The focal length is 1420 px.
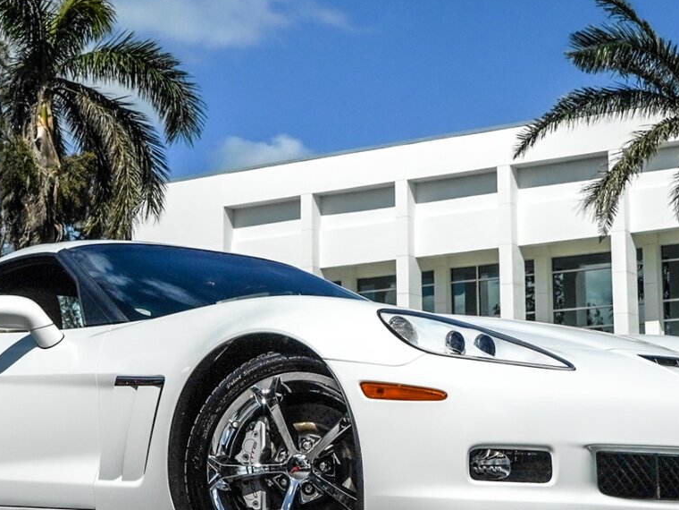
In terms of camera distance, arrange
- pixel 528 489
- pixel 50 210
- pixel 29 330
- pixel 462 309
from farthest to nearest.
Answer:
pixel 462 309 → pixel 50 210 → pixel 29 330 → pixel 528 489

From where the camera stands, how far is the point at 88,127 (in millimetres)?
24637

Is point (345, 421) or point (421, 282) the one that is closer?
point (345, 421)

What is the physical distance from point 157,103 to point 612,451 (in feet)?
68.7

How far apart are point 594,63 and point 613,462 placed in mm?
21644

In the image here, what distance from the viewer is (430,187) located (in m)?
45.3

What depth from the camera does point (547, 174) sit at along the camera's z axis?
4315cm

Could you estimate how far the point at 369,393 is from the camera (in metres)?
4.12

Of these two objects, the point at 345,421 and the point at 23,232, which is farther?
the point at 23,232

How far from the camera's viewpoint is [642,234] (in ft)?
137

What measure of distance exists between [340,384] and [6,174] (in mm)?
20764

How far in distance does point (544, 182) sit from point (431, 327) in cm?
3938

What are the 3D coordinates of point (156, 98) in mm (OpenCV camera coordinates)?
(-3152, -2690, 24435)

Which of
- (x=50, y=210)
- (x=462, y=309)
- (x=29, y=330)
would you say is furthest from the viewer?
(x=462, y=309)

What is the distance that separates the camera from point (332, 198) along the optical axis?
47.0 m

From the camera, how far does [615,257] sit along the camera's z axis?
41.0 meters

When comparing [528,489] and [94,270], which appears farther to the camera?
[94,270]

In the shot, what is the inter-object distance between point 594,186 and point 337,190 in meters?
20.6

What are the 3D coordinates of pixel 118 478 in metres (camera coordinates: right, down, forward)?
(-0.74, 0.75, 4.74)

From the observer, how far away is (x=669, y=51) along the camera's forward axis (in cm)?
2561

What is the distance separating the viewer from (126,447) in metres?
4.72

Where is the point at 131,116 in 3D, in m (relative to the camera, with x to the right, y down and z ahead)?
(-3.60, -2.40, 24.56)

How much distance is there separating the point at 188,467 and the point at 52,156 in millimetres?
20427
